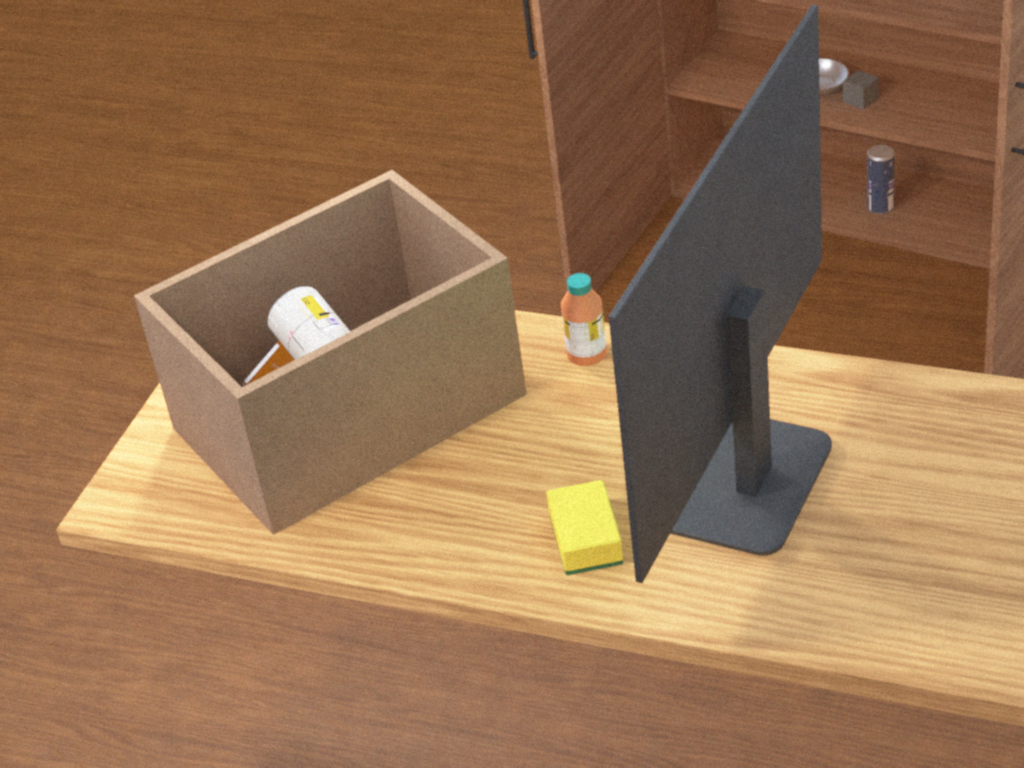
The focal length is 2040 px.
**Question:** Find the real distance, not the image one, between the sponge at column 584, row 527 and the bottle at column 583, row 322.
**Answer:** 0.34 meters.

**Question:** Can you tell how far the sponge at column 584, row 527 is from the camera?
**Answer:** 2.35 meters.

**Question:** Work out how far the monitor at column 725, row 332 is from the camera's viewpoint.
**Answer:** 2.25 meters.

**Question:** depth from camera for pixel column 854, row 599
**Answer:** 2.28 meters.

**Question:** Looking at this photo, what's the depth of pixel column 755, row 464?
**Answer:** 2.37 meters.

